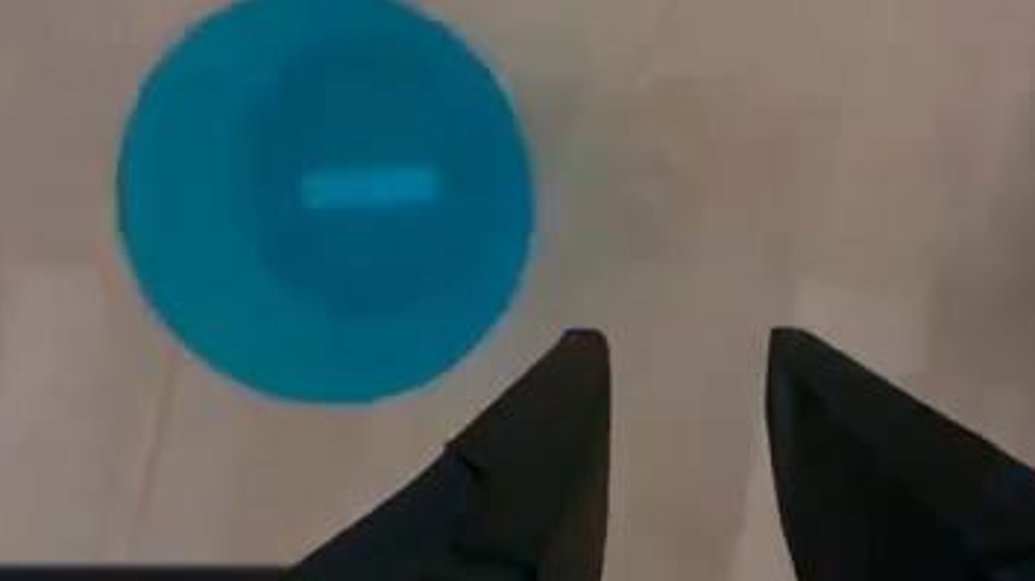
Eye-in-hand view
**Grasp planning: width of the small cyan bowl at 326,195?**
4.7 inches

